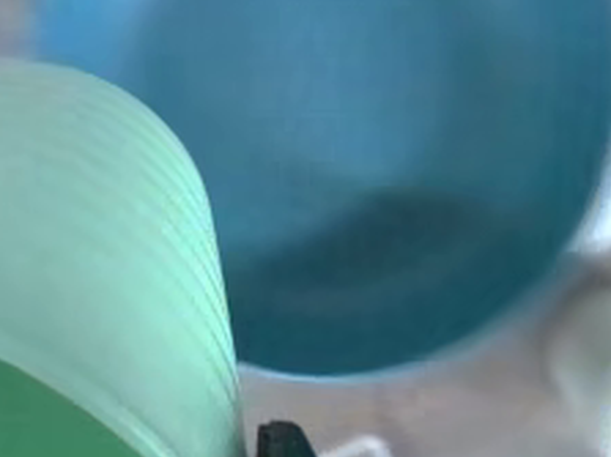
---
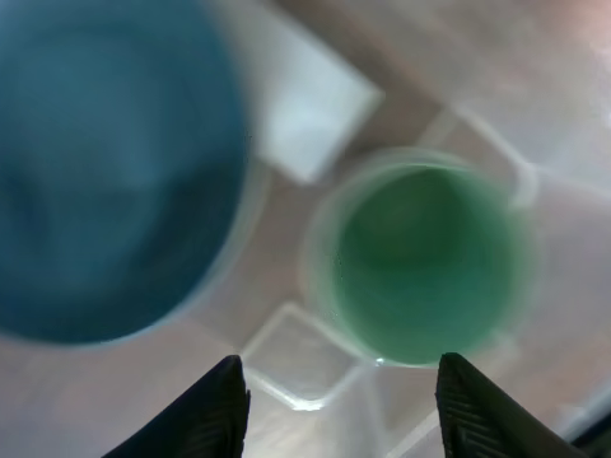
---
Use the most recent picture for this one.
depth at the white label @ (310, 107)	24.9 cm
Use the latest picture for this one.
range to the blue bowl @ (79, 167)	25.7 cm
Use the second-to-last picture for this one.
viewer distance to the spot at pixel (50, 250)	8.5 cm
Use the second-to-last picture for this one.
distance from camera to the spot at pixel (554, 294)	39.2 cm
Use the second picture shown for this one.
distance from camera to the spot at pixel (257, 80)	24.7 cm
